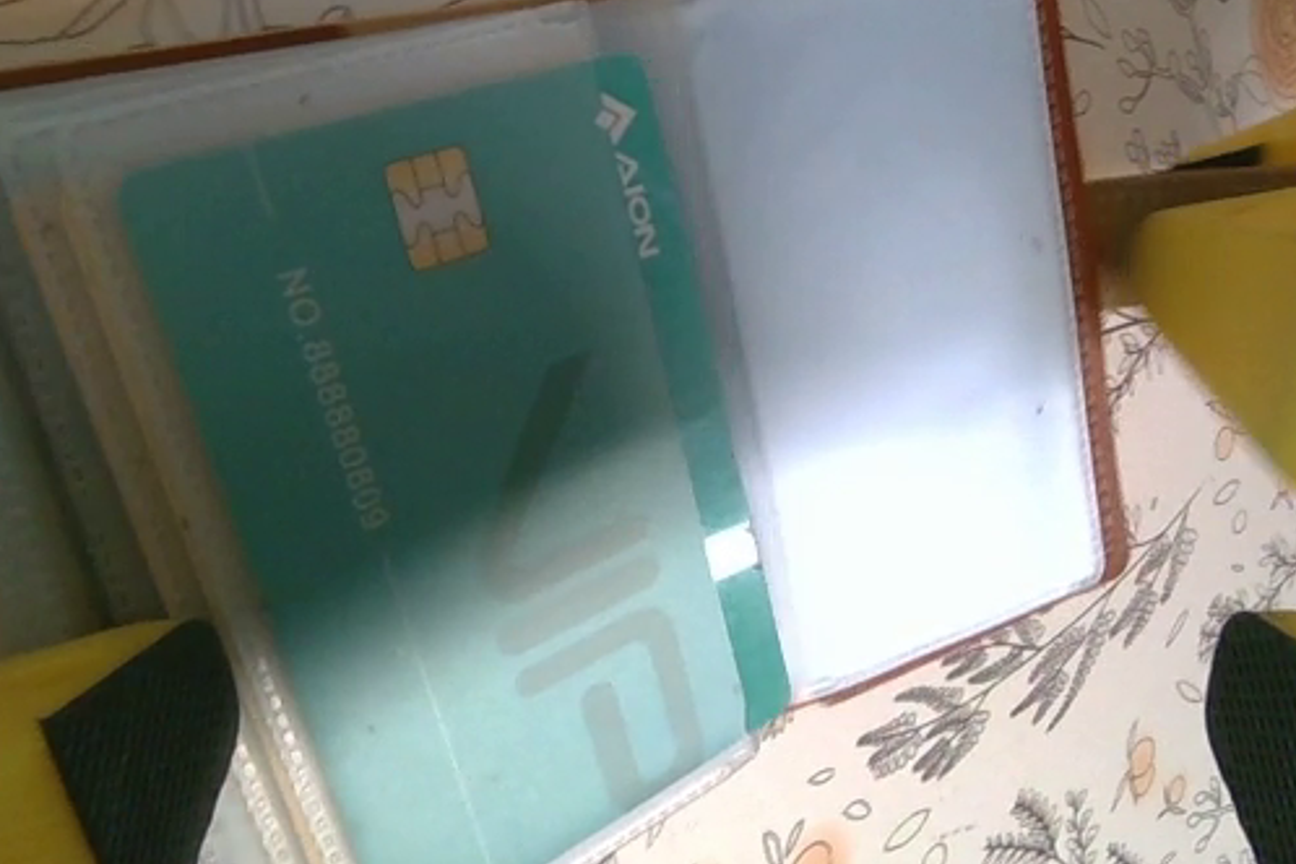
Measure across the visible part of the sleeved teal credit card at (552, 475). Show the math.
Actual size ≈ 5.5 cm
Endpoints: (243, 555), (727, 430)
Size in pixels = sqrt((727 - 243)^2 + (555 - 430)^2) = 500 px
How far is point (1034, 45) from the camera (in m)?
0.143
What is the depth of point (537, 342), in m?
0.108
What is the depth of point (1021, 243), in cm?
14.5
